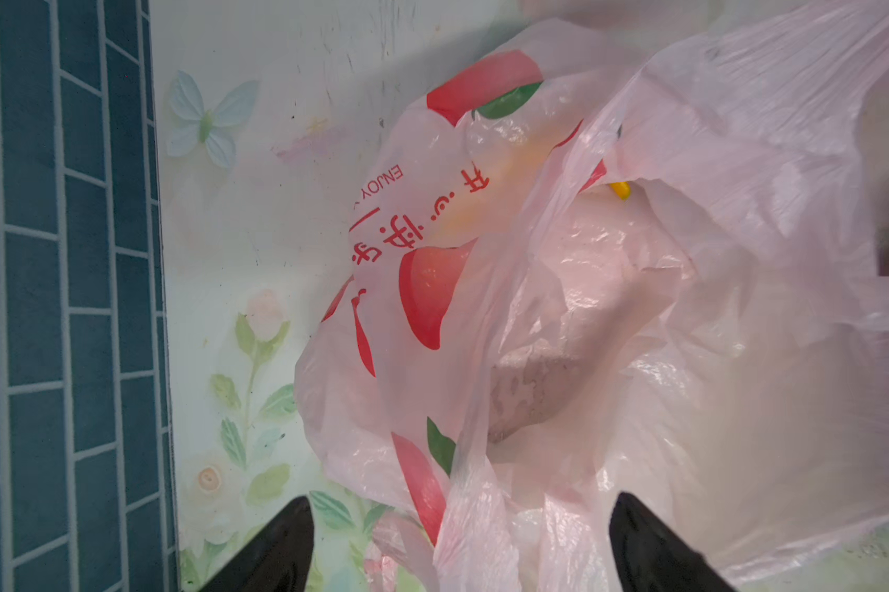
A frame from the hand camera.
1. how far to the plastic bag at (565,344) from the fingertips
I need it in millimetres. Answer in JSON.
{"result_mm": 218}
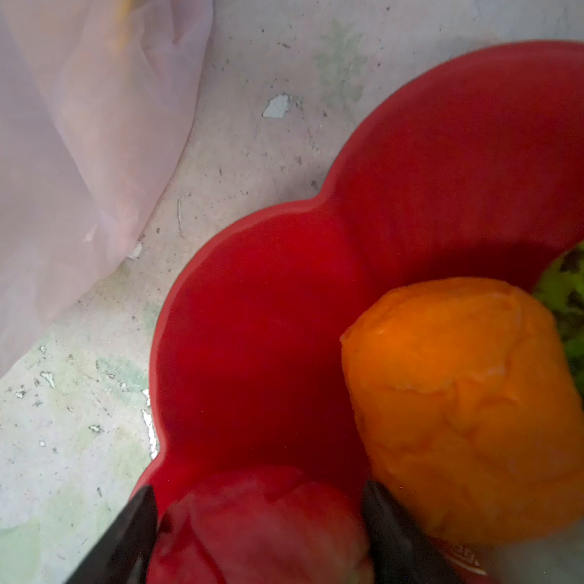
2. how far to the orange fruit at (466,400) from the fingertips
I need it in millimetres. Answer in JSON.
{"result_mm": 61}
